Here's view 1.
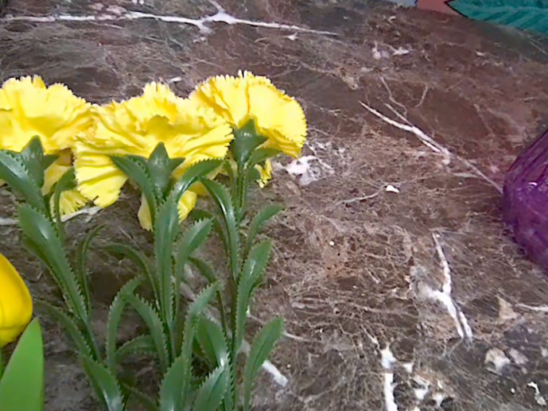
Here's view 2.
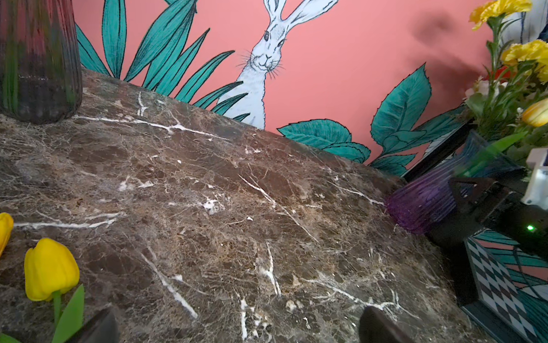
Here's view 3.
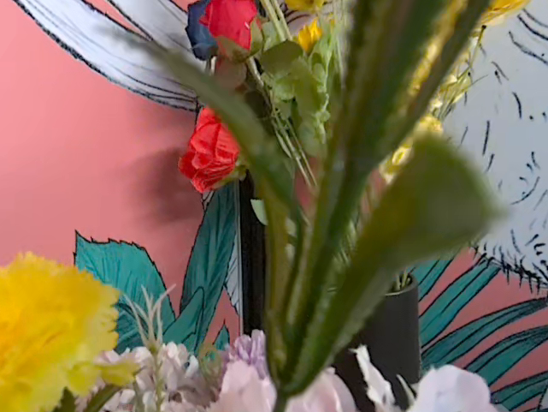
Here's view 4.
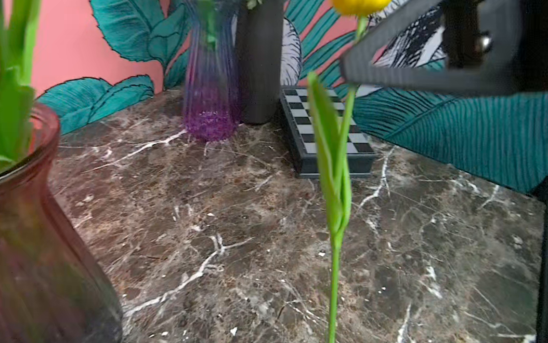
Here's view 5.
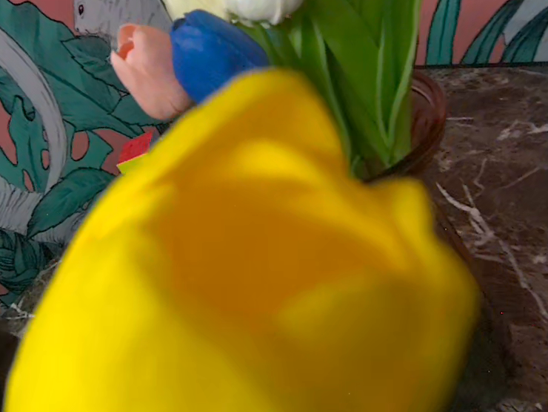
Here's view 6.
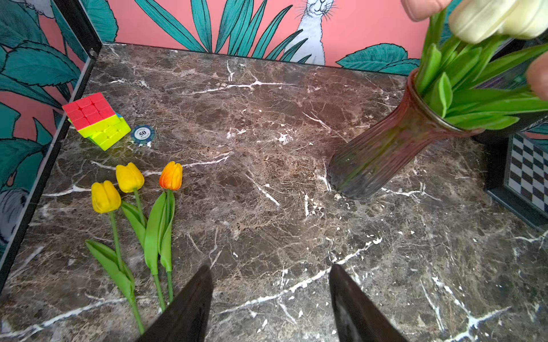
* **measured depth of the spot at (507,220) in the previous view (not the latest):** 19 inches
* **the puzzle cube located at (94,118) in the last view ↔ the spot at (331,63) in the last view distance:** 24 inches
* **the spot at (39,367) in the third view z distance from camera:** 5 inches
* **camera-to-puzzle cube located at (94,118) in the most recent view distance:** 12 inches
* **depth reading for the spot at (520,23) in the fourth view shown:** 6 inches
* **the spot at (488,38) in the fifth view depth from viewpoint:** 25 inches
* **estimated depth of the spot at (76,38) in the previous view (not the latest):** 29 inches
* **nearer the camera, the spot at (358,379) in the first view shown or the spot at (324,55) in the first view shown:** the spot at (358,379) in the first view shown
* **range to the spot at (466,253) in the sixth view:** 15 inches
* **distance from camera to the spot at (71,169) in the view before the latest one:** 30 inches
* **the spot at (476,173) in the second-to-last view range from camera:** 21 inches
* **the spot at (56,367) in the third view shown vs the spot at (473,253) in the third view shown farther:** the spot at (473,253) in the third view shown
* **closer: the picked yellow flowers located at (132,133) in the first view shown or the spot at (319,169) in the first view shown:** the picked yellow flowers located at (132,133) in the first view shown
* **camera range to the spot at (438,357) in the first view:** 11 inches
